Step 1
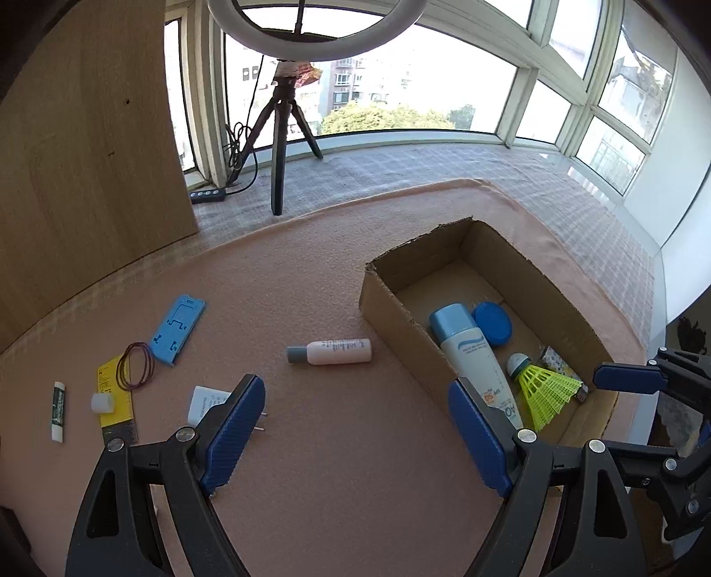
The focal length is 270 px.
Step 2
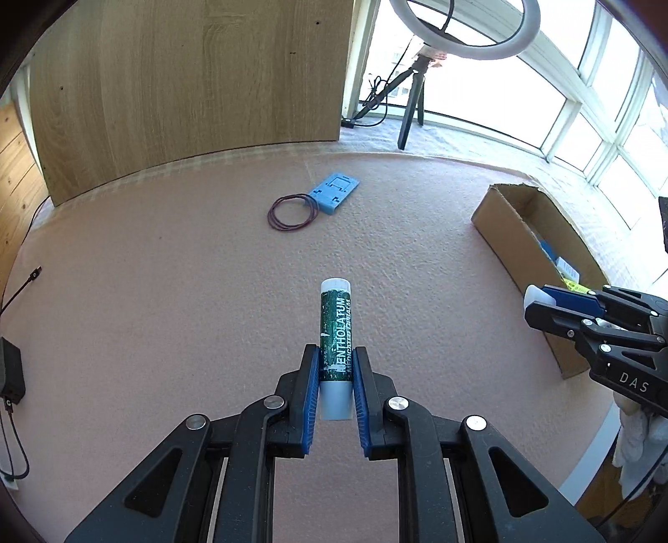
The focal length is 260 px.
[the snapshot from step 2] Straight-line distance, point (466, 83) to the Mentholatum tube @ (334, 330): 75.4 centimeters.
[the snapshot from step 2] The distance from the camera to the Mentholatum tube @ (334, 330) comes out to 11.8 centimeters.
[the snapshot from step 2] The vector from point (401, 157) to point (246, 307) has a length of 34.0 centimeters.
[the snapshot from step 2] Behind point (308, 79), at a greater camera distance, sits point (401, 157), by 8.7 centimeters.
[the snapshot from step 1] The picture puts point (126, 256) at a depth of 26.8 centimeters.
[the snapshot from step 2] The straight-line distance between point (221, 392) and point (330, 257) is 15.4 centimeters.
